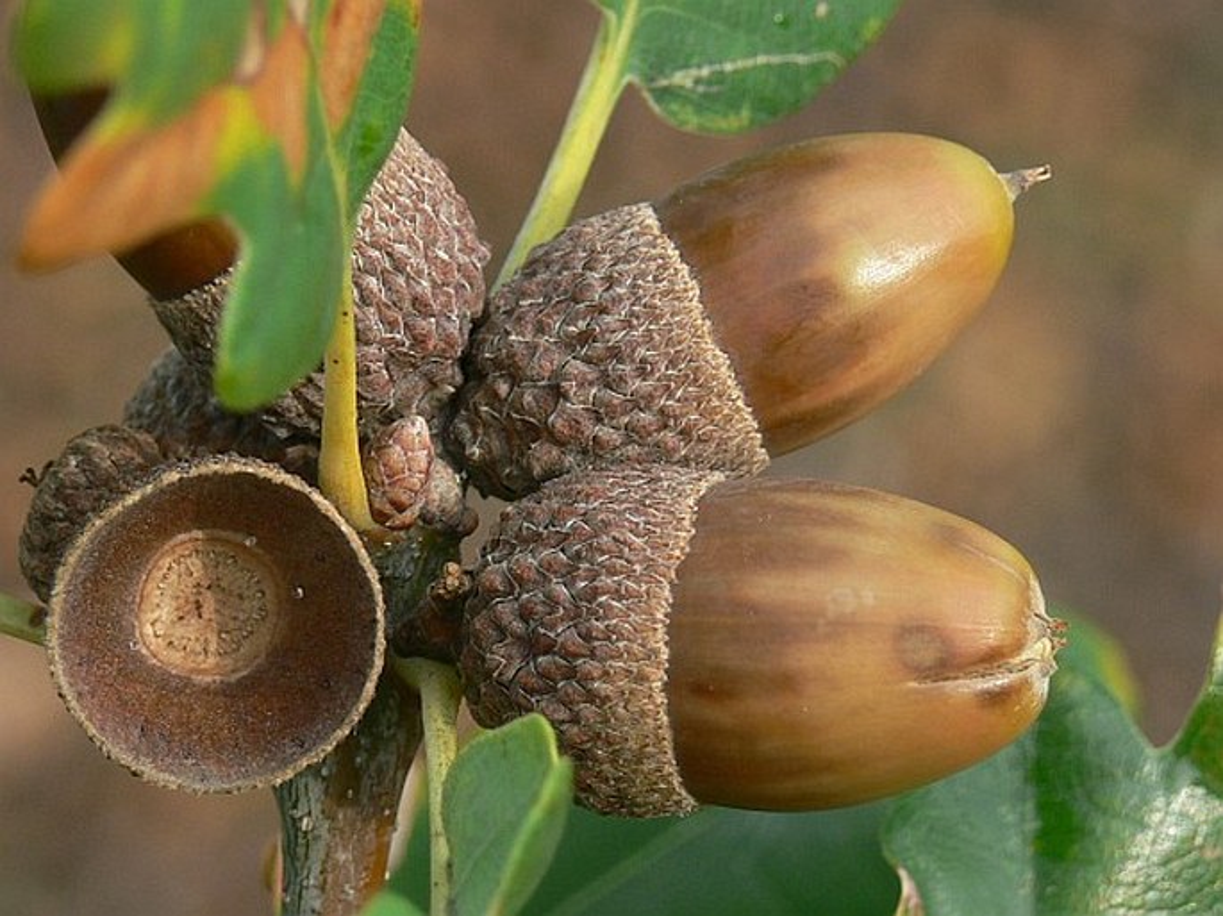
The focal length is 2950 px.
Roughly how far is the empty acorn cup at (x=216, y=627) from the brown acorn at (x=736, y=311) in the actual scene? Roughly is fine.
Approx. 3 centimetres.
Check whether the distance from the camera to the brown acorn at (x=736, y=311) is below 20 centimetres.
Yes.
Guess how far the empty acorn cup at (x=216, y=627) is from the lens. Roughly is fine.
Approx. 13 centimetres.
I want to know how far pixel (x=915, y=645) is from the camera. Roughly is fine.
Approx. 13 centimetres.
